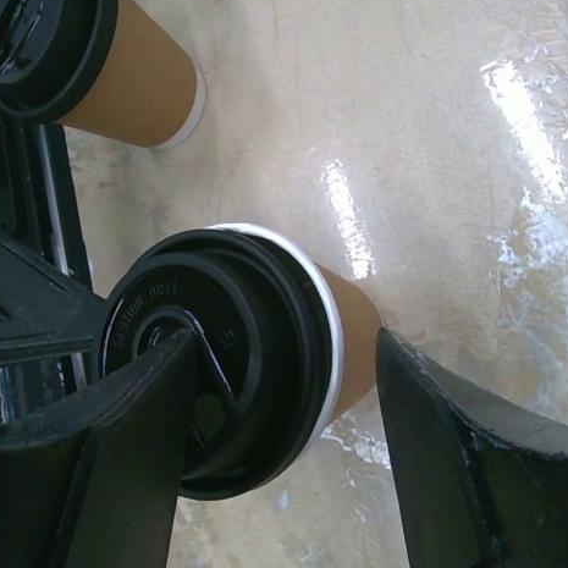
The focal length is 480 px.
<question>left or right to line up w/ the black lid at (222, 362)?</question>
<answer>left</answer>
